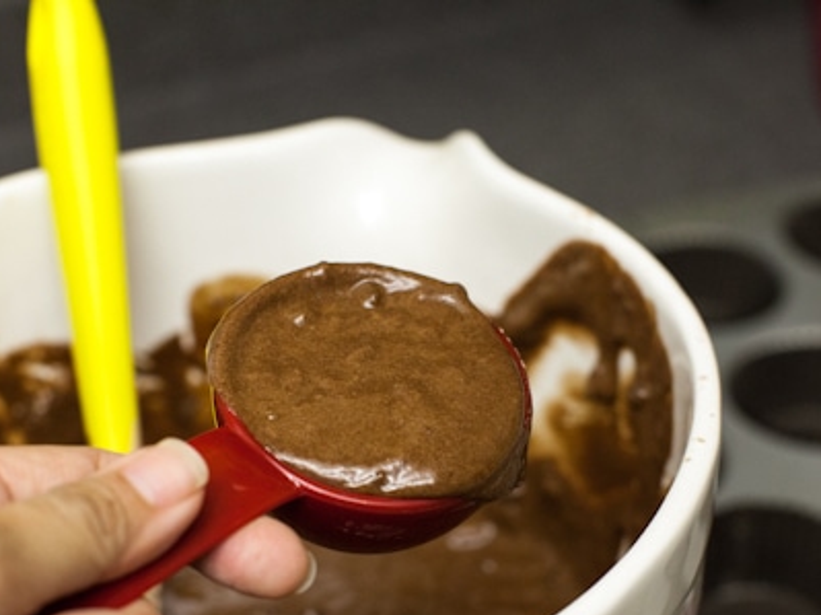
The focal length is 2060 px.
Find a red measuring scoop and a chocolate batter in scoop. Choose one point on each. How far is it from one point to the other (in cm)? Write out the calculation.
Red measuring scoop: pixel (291, 504), depth ≈ 38.0 cm
Chocolate batter in scoop: pixel (373, 383), depth ≈ 38.9 cm
Gap across the image ≈ 2.7 cm
Depth gap = 38.9 - 38.0 = 0.9 cm
Straight-line distance = sqrt(gap across the image^2 + depth gap^2) = sqrt(2.7^2 + 0.9^2) = 2.8 cm
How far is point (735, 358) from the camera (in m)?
0.580
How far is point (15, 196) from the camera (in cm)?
46.1
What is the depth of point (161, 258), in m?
0.491
